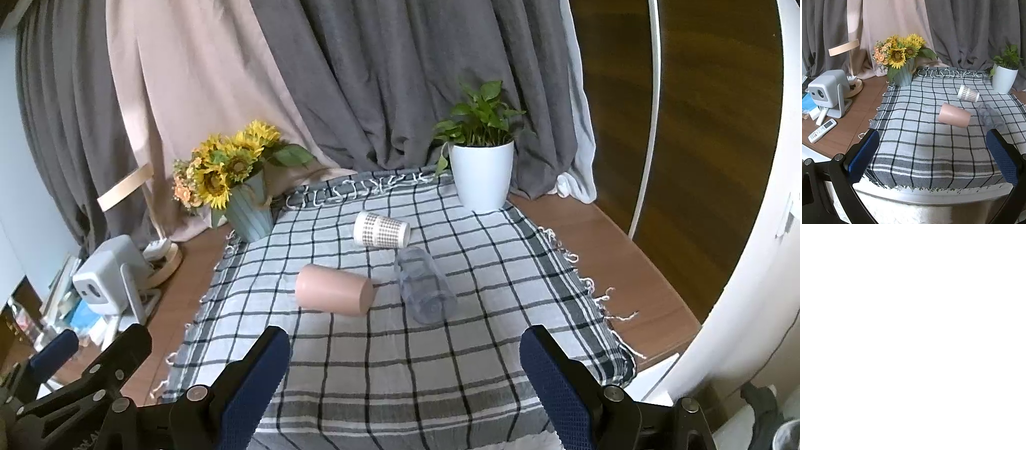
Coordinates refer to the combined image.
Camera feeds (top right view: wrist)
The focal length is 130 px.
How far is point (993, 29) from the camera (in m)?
0.637
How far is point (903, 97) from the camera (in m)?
0.614
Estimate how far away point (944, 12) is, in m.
0.577
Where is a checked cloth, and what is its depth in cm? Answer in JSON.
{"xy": [913, 140], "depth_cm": 40.8}
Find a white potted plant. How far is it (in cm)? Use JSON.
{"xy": [1005, 79], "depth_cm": 59.1}
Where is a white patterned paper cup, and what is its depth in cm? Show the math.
Position in the image: (968, 93)
Edges: (958, 90), (978, 98)
Size in pixels = √((978 - 958)² + (98 - 90)²) = 22 px
Physical size ≈ 9.7 cm
Distance from the camera = focal length × physical size / size in pixels = 130 × 9.7 / 22 = 57.3 cm
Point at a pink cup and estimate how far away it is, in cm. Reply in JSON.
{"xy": [953, 115], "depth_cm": 43.5}
